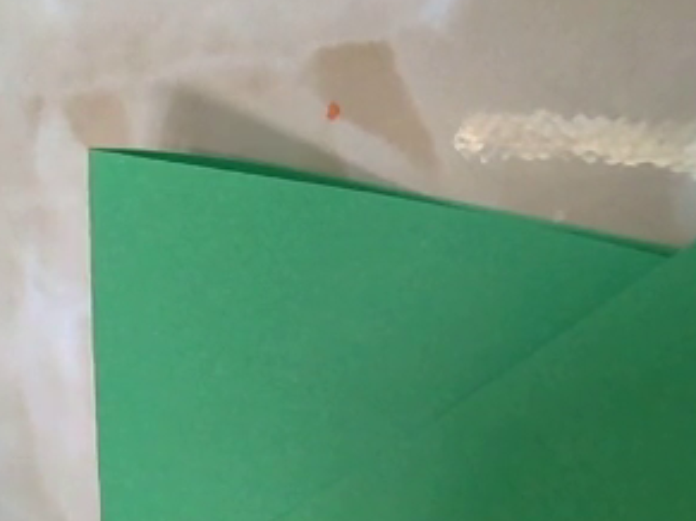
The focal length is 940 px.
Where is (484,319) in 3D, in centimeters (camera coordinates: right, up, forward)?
(1.1, -0.5, 7.7)

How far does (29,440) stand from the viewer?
123 mm

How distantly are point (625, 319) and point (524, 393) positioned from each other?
0.42 inches

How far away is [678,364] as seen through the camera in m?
0.066

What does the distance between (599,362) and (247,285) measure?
0.037 m

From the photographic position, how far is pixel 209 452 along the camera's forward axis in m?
0.098

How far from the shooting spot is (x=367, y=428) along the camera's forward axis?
0.085 metres

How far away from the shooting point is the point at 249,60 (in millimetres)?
93

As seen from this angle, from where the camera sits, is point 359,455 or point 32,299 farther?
point 32,299

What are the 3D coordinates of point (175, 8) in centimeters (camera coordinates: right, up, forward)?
(-1.7, 2.5, 9.8)

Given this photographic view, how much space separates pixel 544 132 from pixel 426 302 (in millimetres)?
17

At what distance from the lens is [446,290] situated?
3.10 inches

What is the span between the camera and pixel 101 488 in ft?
0.361

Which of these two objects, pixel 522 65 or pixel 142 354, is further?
pixel 142 354

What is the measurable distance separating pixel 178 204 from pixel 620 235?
0.149 ft

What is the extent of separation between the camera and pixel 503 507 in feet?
0.251

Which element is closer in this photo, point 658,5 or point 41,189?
point 658,5

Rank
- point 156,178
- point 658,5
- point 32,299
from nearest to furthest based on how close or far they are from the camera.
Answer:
1. point 658,5
2. point 156,178
3. point 32,299

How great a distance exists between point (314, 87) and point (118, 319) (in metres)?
0.035

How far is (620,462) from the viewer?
0.228ft

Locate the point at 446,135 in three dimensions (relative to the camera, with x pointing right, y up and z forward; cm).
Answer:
(0.8, 1.1, 8.1)

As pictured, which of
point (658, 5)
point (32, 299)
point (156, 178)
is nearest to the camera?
point (658, 5)
